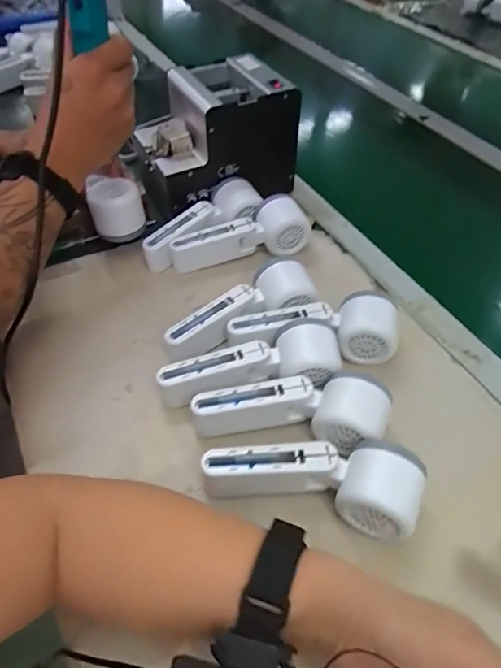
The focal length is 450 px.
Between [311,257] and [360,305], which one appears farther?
[311,257]

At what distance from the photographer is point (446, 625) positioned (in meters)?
0.223

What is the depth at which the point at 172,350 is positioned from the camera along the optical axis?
1.400ft

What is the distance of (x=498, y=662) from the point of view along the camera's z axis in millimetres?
208

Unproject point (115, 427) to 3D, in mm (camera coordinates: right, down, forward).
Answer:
(-121, 84, 406)

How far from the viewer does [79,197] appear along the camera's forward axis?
0.529m

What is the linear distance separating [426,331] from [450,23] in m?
1.114

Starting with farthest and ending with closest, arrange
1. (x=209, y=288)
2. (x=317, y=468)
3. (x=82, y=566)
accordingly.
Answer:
(x=209, y=288)
(x=317, y=468)
(x=82, y=566)

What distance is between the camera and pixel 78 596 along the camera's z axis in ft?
0.837

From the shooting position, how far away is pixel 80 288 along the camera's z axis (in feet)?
1.672

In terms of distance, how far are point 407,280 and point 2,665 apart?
2.957 ft

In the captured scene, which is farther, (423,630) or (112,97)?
(112,97)

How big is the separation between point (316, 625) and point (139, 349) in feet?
0.982

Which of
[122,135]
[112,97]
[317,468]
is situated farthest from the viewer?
[122,135]

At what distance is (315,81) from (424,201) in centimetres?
49.1

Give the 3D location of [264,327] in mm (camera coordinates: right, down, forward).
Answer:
(14, -7, 439)

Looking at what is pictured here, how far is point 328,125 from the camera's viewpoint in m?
1.456

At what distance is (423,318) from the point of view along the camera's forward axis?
0.491 m

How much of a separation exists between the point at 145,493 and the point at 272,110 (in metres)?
0.444

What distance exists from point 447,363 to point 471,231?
1.117 m

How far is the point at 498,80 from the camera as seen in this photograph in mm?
1291

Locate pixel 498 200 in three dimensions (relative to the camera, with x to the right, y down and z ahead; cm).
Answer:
(71.3, -38.4, 130.2)
